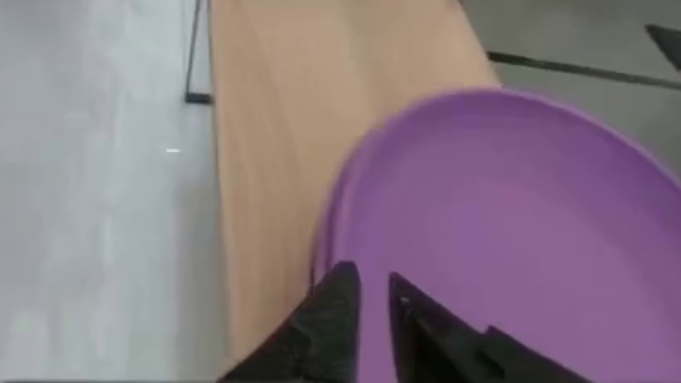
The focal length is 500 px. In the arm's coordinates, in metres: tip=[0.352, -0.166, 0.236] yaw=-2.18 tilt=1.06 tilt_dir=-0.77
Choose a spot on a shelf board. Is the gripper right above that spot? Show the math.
Shelf board: pixel (284, 82)
Spot straight below the gripper: below the picture
Gap right in the picture ≈ -0.004 m
Gap up in the picture ≈ 0.169 m
Picture right, in the arm's axes = (cos(yaw), sin(yaw)) = (cos(-2.18), sin(-2.18)) = (-0.572, -0.820)
Picture up, in the arm's axes = (-sin(yaw), cos(yaw)) = (0.820, -0.572)
Move = gap right * picture right + gap up * picture up = -0.004 * (-0.572, -0.820) + 0.169 * (0.820, -0.572) = (0.141, -0.093) m
Target = tip + move = (0.352, -0.166) + (0.141, -0.093) = (0.493, -0.259) m
Distance to move = sqrt(0.141^2 + (-0.093)^2) = 0.169 m
Lined up (within 0.02 m)? 0.169 >= 0.02, so no
